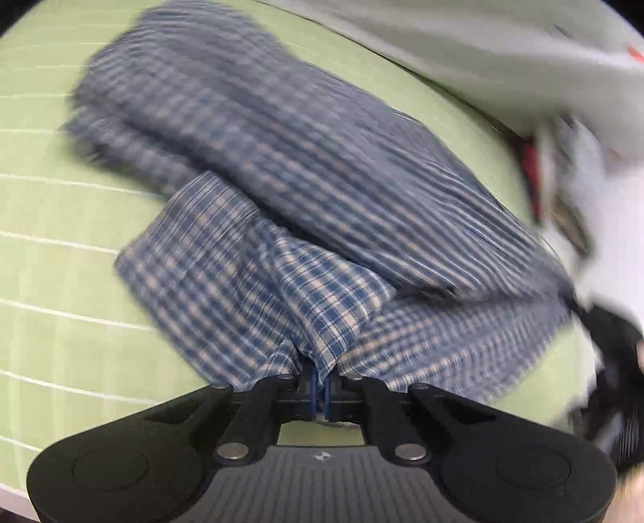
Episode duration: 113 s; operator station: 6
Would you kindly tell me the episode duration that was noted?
The noted episode duration is 113 seconds.
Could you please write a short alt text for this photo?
A robot gripper reaches towards a rumpled blue checked cloth lying on a pale green surface with white lines.
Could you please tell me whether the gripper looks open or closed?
The gripper looks closed or nearly closed, with its two fingers close together at the edge of the cloth.
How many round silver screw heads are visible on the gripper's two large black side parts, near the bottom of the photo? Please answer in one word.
Two
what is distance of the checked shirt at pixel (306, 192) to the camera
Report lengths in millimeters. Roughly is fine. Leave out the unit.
169
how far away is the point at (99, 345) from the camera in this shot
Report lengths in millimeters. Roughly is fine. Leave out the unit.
145
